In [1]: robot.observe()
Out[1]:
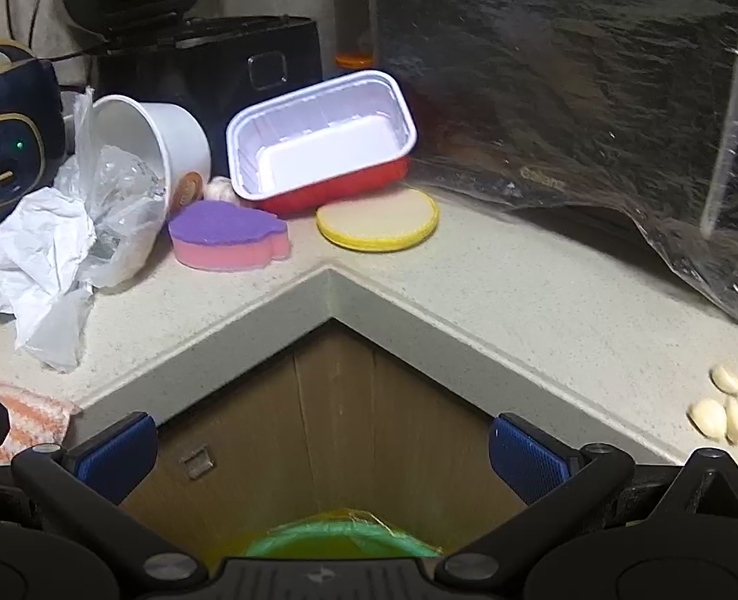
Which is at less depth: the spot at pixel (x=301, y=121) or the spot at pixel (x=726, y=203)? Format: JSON {"result": "spot at pixel (x=726, y=203)"}
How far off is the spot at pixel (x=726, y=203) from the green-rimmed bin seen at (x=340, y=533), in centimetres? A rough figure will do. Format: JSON {"result_cm": 52}
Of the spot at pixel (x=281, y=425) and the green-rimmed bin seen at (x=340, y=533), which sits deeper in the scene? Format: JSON {"result": "green-rimmed bin seen at (x=340, y=533)"}
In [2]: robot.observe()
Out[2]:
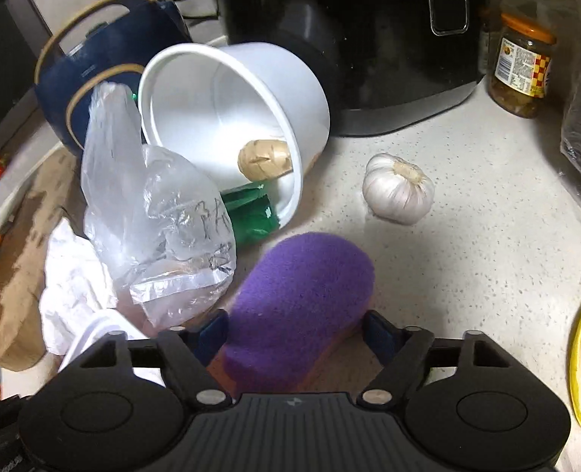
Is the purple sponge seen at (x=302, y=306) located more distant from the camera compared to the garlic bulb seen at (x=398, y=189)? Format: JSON {"result": false}
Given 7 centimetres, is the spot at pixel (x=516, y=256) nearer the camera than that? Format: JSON {"result": false}
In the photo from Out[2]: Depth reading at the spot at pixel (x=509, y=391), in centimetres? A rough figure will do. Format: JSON {"result_cm": 4}
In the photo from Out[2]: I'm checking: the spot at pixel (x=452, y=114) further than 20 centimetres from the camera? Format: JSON {"result": true}
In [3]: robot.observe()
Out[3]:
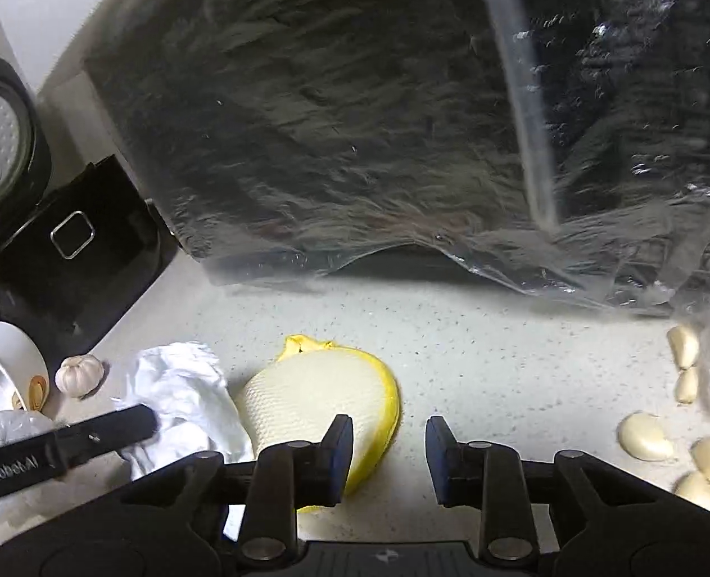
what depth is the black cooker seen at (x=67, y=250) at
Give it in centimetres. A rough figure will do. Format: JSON {"result_cm": 38}
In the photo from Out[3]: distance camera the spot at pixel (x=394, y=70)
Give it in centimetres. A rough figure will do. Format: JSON {"result_cm": 14}
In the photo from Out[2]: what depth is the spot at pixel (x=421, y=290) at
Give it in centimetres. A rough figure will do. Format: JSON {"result_cm": 16}
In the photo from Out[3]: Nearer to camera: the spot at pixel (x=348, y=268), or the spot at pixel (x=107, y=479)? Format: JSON {"result": "spot at pixel (x=107, y=479)"}
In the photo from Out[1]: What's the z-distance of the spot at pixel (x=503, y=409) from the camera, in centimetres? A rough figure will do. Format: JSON {"result_cm": 34}
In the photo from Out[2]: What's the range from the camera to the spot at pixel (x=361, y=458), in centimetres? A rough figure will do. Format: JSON {"result_cm": 4}
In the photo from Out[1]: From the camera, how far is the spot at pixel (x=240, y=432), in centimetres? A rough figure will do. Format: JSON {"result_cm": 44}
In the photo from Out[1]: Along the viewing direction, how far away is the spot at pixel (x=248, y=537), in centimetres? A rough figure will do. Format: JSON {"result_cm": 52}
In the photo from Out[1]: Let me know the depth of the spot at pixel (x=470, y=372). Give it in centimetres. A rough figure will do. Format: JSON {"result_cm": 35}
